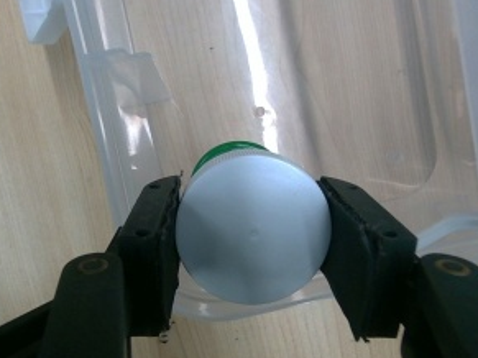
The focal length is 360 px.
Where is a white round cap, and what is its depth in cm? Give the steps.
Location: (253, 227)
Endpoints: (252, 150), (252, 302)
Apparent size = 302 - 150 = 152 px
Physical size ≈ 3.9 cm
Depth = focal length × physical size / apparent size = 360 × 3.9 / 152 = 9.2 cm
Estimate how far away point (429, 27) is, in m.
0.226
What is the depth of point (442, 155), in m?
0.232
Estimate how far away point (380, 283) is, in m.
0.072
